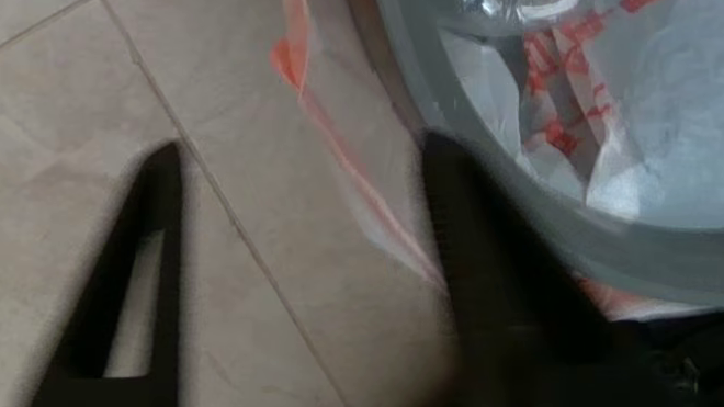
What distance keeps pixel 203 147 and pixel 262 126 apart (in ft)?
0.12

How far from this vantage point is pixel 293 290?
48.9 centimetres

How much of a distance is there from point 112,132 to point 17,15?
0.273ft

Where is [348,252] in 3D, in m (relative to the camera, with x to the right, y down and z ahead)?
(-0.011, 0.033, 0.491)

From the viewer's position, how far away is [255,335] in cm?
49.9

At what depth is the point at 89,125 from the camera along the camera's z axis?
0.40m

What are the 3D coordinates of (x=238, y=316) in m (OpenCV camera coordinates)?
(-0.085, 0.077, 0.485)

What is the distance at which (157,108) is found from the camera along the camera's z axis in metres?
0.40

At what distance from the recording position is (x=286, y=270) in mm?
480

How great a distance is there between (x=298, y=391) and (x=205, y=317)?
0.11 metres

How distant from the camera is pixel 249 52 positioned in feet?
1.33

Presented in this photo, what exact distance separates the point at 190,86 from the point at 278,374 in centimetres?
23.1

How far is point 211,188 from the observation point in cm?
43.5

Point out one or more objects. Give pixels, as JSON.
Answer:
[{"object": "grey ring", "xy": [387, 6]}]

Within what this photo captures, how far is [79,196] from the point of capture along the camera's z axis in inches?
16.37
